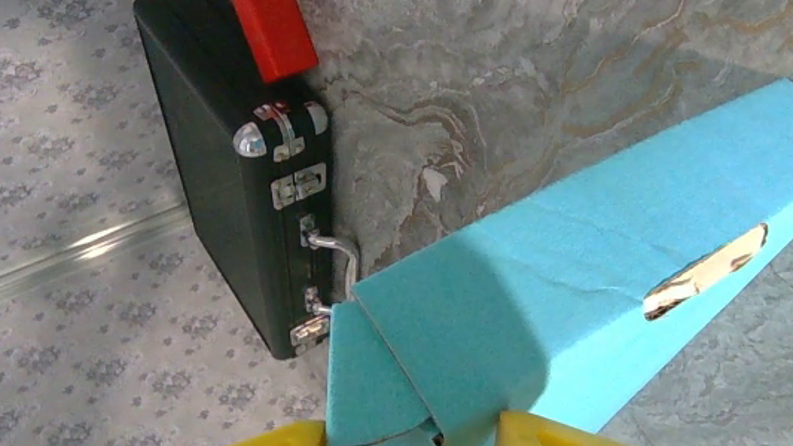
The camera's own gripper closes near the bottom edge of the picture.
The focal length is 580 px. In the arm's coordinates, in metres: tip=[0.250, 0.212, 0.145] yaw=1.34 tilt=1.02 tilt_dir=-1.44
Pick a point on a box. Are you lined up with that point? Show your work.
Box: at (601, 254)
Going straight down, the gripper lands at: (433, 433)
Gap right in the image ~ -0.008 m (as if seen from straight overhead; perspective puts the point's pixel right of the landing spot)
Gap up in the image ~ 0.007 m
Image right, in the arm's axes = (cos(yaw), sin(yaw)) = (cos(1.34), sin(1.34)) = (0.229, 0.973)
Image up, in the arm's axes = (-sin(yaw), cos(yaw)) = (-0.973, 0.229)
Move = gap right * image right + gap up * image up = -0.008 * (0.229, 0.973) + 0.007 * (-0.973, 0.229) = (-0.009, -0.006) m
New position = tip + move = (0.250, 0.212) + (-0.009, -0.006) = (0.241, 0.206) m
Distance to move = sqrt((-0.009)**2 + (-0.006)**2) = 0.011 m
Lined up (within 0.02 m)? 0.011 < 0.02, so yes
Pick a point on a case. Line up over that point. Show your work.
Case: at (222, 150)
Going straight down, the gripper lands at: (433, 433)
Gap right in the image ~ -0.299 m
Gap up in the image ~ -0.135 m (as if seen from straight overhead; perspective puts the point's pixel above the landing spot)
Image right, in the arm's axes = (cos(yaw), sin(yaw)) = (cos(1.34), sin(1.34)) = (0.229, 0.973)
Image up, in the arm's axes = (-sin(yaw), cos(yaw)) = (-0.973, 0.229)
Move = gap right * image right + gap up * image up = -0.299 * (0.229, 0.973) + (-0.135) * (-0.973, 0.229) = (0.063, -0.322) m
New position = tip + move = (0.250, 0.212) + (0.063, -0.322) = (0.313, -0.110) m
Distance to move = sqrt(0.063**2 + (-0.322)**2) = 0.328 m
Lined up to begin with (within 0.02 m)? 0.328 >= 0.02, so no
